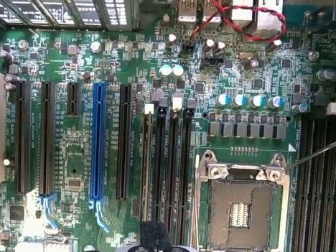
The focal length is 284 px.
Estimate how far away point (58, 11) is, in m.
0.205
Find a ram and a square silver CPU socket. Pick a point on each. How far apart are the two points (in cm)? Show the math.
Ram: at (146, 169), depth ≈ 22.4 cm
Square silver CPU socket: at (245, 211), depth ≈ 22.5 cm
Gap across the image ≈ 8.6 cm
Depth gap = 22.5 − 22.4 = 0.1 cm
Distance = √(gap across the image² + depth gap²) = √(8.6² + 0.1²) = 8.6 cm
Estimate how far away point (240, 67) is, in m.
0.218
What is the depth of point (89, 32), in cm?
22.0
